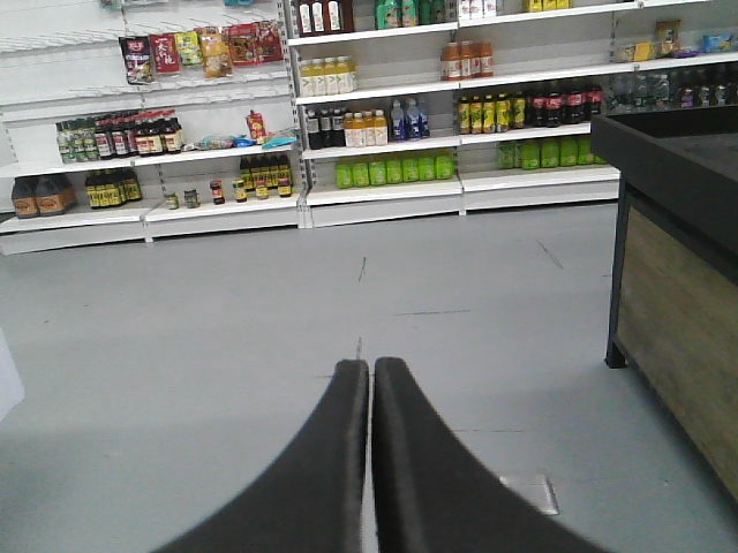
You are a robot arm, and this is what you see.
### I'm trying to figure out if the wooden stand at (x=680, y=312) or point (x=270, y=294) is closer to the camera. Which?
The wooden stand at (x=680, y=312).

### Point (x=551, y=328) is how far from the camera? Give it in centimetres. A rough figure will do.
198cm.

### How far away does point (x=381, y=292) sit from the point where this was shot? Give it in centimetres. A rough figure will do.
240cm.

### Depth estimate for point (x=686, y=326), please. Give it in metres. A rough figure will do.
1.25m.

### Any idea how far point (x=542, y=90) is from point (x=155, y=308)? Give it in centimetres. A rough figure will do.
237cm.

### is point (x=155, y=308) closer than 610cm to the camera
Yes.

